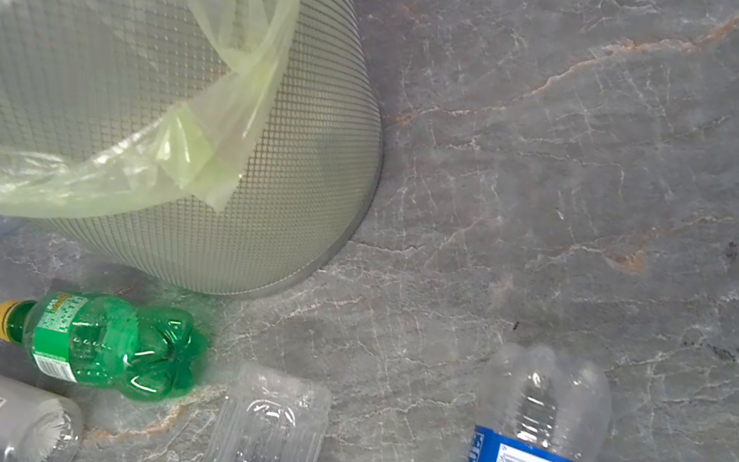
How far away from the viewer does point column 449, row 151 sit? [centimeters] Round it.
Approximately 36 centimeters.
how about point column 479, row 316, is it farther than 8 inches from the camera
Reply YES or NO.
YES.
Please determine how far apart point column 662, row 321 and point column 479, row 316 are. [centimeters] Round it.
Approximately 10 centimeters.
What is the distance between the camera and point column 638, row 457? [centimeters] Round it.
Approximately 26 centimeters.
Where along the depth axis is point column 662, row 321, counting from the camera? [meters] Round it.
Approximately 0.28 meters.
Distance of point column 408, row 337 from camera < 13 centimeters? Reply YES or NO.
NO.
